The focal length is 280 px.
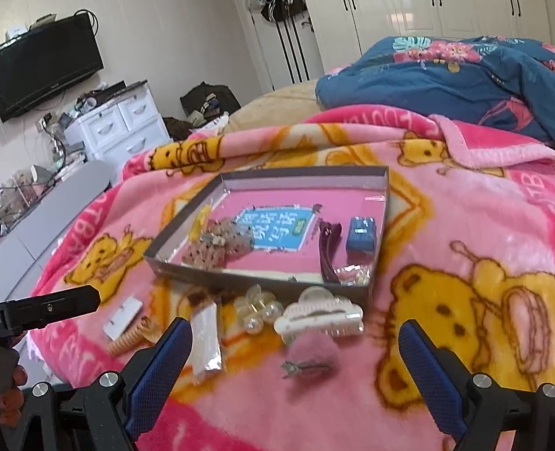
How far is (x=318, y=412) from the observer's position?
0.174m

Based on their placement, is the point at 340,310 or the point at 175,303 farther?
the point at 175,303

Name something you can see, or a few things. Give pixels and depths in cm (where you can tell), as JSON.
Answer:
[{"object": "pink bear blanket", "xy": [500, 240], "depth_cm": 24.5}, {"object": "shallow jewelry box", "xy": [381, 205]}]

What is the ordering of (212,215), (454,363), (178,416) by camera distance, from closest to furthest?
(454,363) < (178,416) < (212,215)

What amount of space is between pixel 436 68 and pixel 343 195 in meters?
0.387

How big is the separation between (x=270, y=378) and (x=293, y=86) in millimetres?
1592

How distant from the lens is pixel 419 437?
13.3cm

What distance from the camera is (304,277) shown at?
0.299 metres

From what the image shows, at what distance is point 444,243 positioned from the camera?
0.273m

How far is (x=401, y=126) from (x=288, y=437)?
553 mm

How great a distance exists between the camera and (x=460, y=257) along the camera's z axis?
0.250 meters

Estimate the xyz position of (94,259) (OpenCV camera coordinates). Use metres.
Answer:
(-0.367, 0.059, 0.462)

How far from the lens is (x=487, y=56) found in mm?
375

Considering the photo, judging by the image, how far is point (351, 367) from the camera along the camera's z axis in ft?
0.653

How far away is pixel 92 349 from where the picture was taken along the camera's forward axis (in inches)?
10.91

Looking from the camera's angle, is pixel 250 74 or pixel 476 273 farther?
pixel 250 74

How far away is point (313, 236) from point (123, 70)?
2.060 metres

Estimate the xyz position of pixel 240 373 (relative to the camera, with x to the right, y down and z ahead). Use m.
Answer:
(-0.035, 0.131, 0.220)
